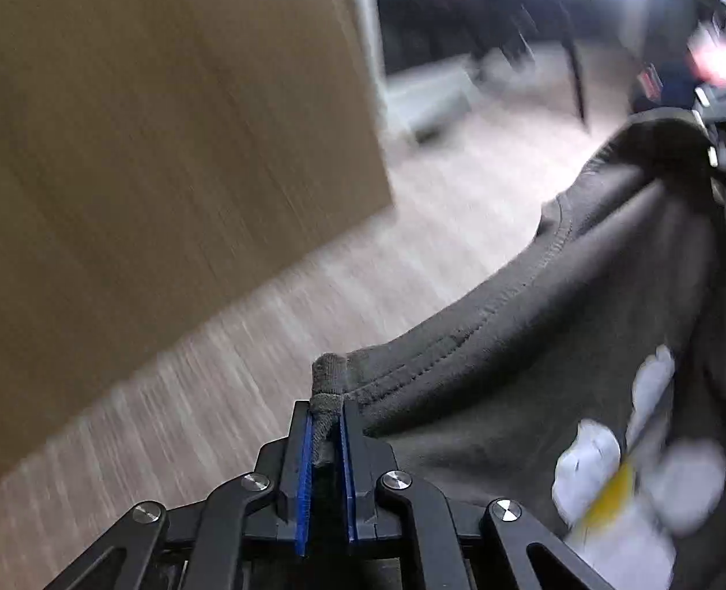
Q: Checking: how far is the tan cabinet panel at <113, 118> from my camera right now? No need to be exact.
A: around 6 in
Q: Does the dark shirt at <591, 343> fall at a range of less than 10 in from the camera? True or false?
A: true
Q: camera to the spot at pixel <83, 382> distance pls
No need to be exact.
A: around 8 in
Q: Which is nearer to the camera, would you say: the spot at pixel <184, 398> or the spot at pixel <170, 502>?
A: the spot at pixel <170, 502>
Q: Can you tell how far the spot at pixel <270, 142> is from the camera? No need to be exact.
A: around 9 in
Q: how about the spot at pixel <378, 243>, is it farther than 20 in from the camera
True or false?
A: false
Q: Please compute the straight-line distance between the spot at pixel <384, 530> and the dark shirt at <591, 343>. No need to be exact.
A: around 6 in
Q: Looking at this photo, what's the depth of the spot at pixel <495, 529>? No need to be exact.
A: around 2 in
